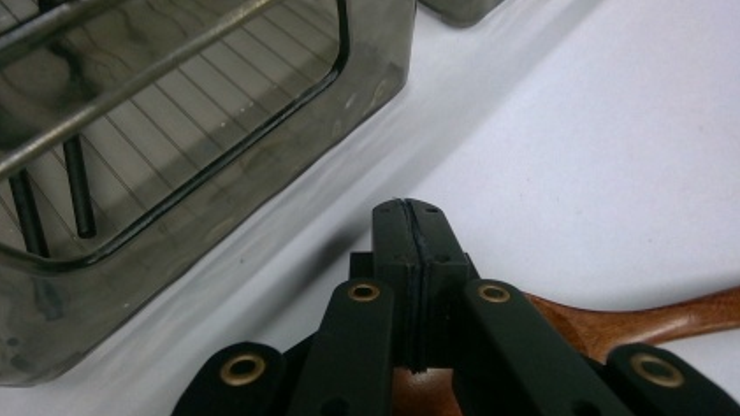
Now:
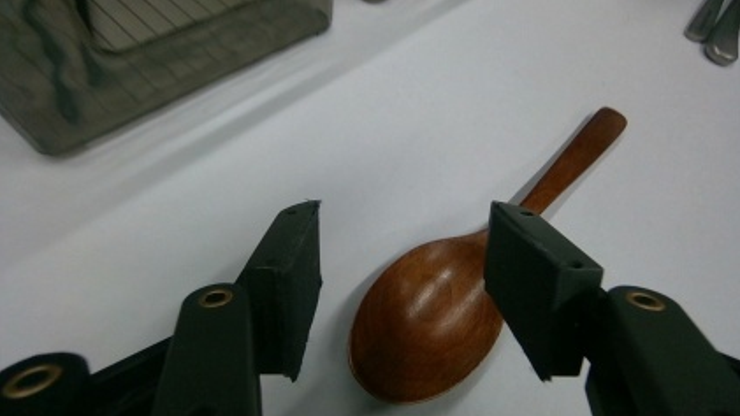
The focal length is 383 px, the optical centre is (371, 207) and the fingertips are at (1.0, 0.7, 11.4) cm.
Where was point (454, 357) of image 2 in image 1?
out of view
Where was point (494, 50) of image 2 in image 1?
[658, 87]
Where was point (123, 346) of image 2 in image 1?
out of view
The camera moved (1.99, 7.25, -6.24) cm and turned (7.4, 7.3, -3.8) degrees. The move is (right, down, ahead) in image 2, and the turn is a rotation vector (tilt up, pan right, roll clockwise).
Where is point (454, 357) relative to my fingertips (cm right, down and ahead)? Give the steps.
In image 1: out of view, so can't triangulate
Estimated depth ≈ 10.8 cm
Right of the camera = (x - centre x) * depth / focal length = (454 - 371) * 10.8 / 383 = 2.3 cm
Down from the camera = (y - centre y) * depth / focal length = (357 - 207) * 10.8 / 383 = 4.2 cm
From the fingertips = (right, down, depth) - fingertips = (2.3, 4.2, 10.8) - (1.0, 0.7, 11.4) = (1.3, 3.5, -0.6) cm
Would the fingertips close on that exact spot? no
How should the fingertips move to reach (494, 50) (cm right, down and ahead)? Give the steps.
In image 1: (658, 87)
Lens distortion: small
Corrected for the turn = (658, 87) rotated by (-7.4, -7.3, 3.8) degrees = (587, 162)
Parallax in y = 162 - 50 = 112 px
Pixels from centre = 162 - 207 = -45 px
Depth = (focal length * move down - pixels from centre * move ahead) / parallax = (383 * 7.25 - (-45) * (-6.24)) / 112 = (2776.75 - 280.8) / 112 = 2495.95 / 112 = 22.3 cm
Right of the camera ≈ 7.3 cm
Down from the camera ≈ -9.2 cm
From the fingertips = (right, down, depth) - fingertips = (7.3, -9.2, 22.3) - (1.0, 0.7, 11.4) = (6.3, -9.9, 10.9) cm
Would the fingertips close on that exact spot? no
